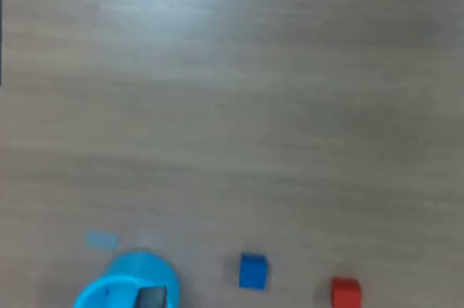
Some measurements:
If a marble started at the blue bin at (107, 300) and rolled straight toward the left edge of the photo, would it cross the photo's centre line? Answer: No.
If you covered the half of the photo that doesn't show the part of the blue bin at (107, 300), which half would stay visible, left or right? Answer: Left.
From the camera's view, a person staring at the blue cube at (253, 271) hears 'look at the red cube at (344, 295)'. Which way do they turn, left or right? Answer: Right.
